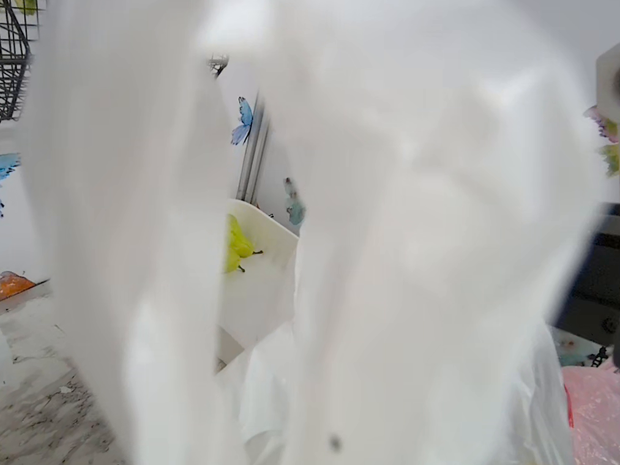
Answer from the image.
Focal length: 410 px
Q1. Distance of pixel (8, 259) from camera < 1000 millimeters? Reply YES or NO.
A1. YES.

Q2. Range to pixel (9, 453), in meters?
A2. Around 0.335 meters.

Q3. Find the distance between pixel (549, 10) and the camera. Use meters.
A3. Around 0.641 meters.

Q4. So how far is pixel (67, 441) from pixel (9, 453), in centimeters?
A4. Around 5.0 centimeters.

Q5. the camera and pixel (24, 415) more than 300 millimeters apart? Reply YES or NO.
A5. YES.

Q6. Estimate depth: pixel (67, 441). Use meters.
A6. Around 0.363 meters.

